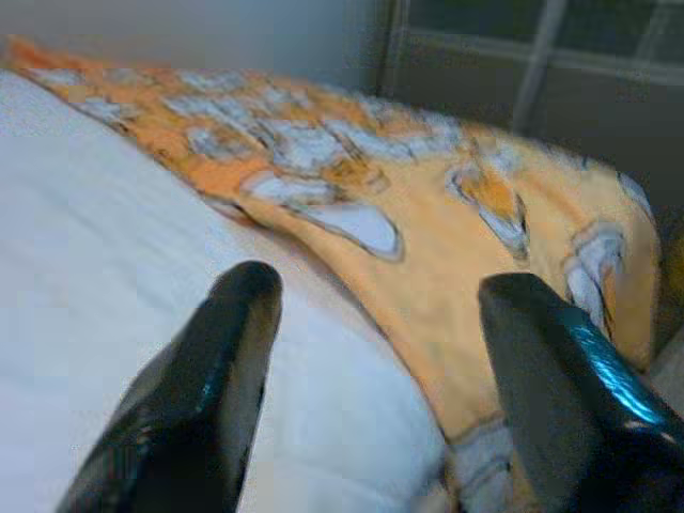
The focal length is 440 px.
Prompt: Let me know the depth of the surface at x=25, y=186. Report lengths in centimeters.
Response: About 51.4 cm

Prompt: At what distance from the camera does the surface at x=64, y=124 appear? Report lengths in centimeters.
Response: About 71.7 cm

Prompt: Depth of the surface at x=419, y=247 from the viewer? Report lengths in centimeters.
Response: About 49.3 cm

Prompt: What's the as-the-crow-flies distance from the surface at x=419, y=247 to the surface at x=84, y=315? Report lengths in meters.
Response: About 0.331 m

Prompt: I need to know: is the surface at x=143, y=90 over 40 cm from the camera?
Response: Yes

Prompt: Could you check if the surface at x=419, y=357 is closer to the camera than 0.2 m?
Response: No

